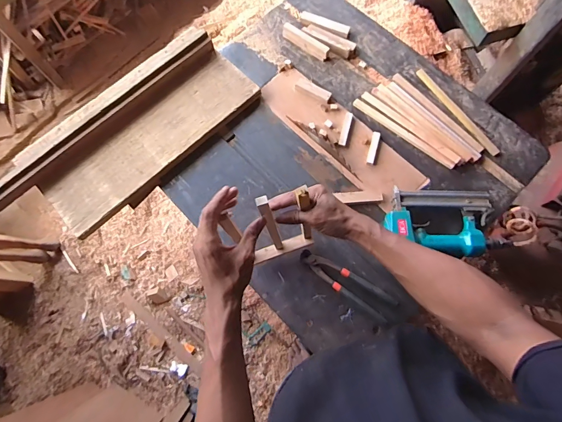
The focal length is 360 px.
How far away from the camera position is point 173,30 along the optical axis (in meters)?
2.119

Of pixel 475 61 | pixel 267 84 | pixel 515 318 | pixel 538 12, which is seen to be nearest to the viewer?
pixel 515 318

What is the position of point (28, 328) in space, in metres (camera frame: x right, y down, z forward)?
(-1.100, 0.510, 1.602)

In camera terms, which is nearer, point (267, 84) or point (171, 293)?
point (267, 84)

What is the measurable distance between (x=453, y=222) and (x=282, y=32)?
66.4 centimetres

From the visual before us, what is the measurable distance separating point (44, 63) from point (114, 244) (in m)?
0.931

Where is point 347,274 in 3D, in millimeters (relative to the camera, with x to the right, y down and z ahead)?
(140, 133, 751)

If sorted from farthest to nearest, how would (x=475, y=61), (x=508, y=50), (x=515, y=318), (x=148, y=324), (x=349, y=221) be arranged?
(x=475, y=61)
(x=148, y=324)
(x=508, y=50)
(x=349, y=221)
(x=515, y=318)

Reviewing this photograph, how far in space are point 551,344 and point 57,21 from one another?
2.118m

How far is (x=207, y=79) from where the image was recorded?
2.994ft

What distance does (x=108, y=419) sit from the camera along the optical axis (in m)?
1.210

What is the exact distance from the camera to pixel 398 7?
1717mm

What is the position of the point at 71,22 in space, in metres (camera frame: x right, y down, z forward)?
(-0.990, -0.894, 1.736)

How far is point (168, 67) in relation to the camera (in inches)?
35.38

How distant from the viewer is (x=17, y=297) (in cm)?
170.5

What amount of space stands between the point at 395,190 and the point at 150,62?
2.180 feet

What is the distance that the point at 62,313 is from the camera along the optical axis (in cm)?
155.9

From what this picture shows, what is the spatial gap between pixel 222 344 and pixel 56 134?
0.706 m

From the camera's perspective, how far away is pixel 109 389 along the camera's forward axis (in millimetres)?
1362

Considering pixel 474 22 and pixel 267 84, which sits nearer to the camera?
pixel 267 84

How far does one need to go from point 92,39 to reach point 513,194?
1.999 meters

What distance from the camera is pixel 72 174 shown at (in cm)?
83.8

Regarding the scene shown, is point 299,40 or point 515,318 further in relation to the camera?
point 299,40
